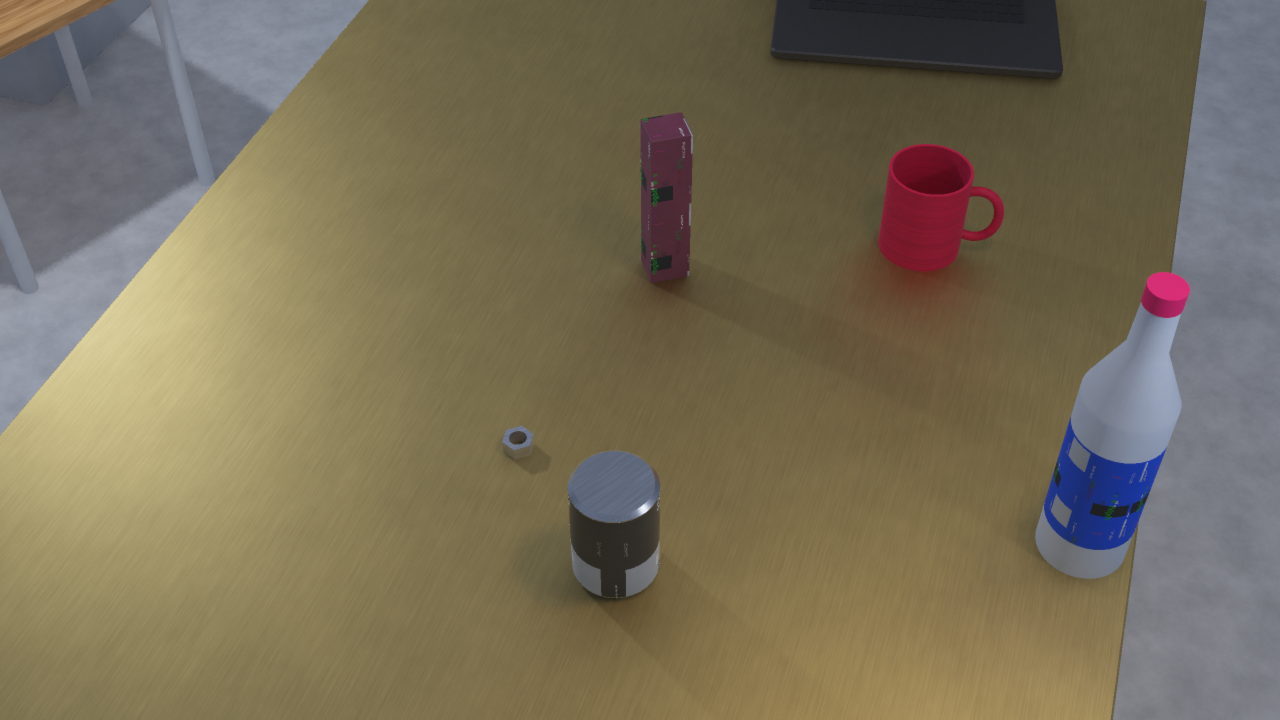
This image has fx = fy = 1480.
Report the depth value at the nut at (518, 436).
~1.36 metres
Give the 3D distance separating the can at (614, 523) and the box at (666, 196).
~0.40 metres
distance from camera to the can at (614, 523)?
~1.16 metres
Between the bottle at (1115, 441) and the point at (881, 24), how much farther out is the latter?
~0.68 metres
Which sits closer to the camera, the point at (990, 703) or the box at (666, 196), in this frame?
The point at (990, 703)
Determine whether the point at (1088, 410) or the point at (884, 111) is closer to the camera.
The point at (1088, 410)
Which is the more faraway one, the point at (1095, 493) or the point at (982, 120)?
The point at (982, 120)
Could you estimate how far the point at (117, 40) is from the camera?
~3.08 metres
